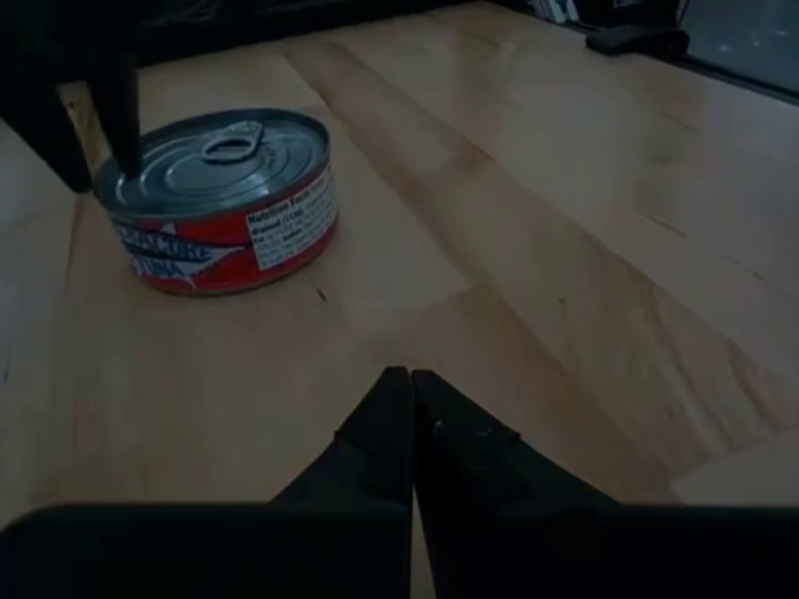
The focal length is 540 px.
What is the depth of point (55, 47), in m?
0.154
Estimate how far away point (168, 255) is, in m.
0.175
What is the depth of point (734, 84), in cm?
28.2
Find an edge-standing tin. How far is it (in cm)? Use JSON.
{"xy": [223, 215], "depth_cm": 16.6}
